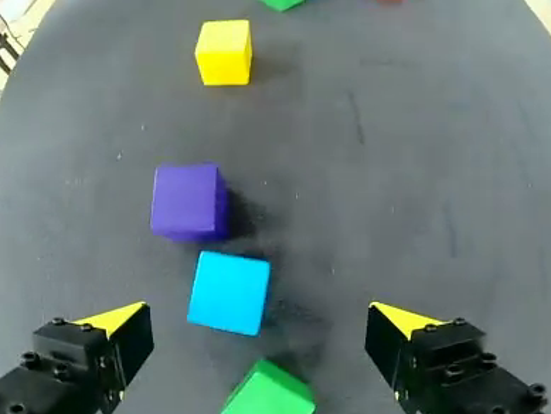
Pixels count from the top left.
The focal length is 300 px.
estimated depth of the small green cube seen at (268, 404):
102 millimetres
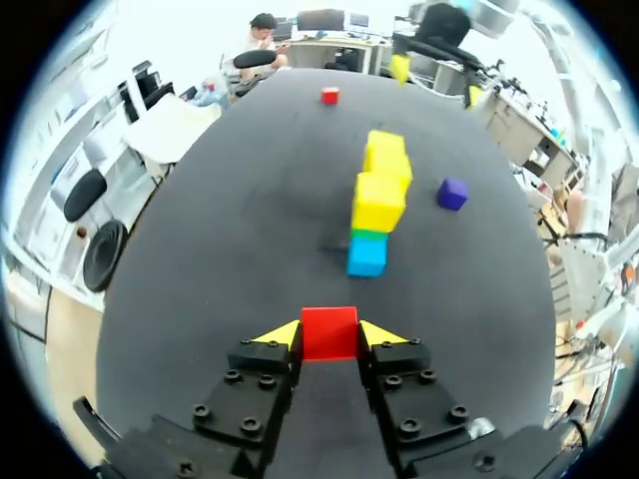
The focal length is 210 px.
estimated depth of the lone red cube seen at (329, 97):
368 millimetres
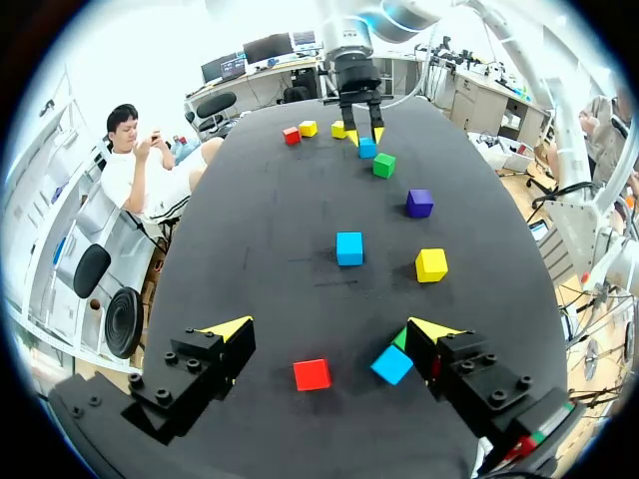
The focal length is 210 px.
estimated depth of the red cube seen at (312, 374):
173 millimetres
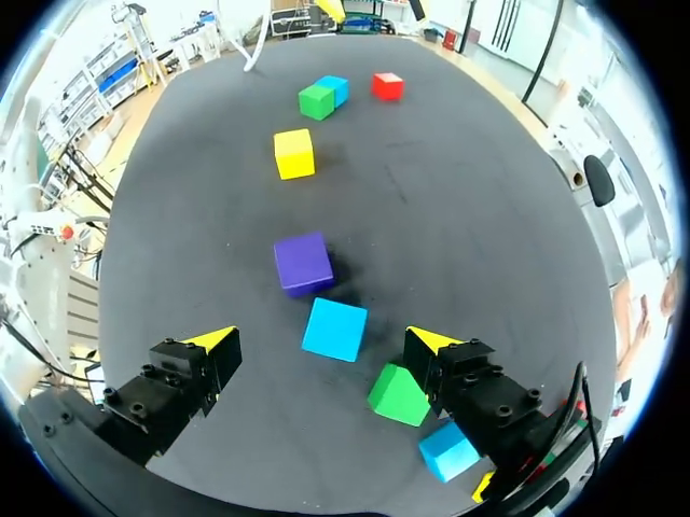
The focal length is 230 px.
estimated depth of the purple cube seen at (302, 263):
131 millimetres
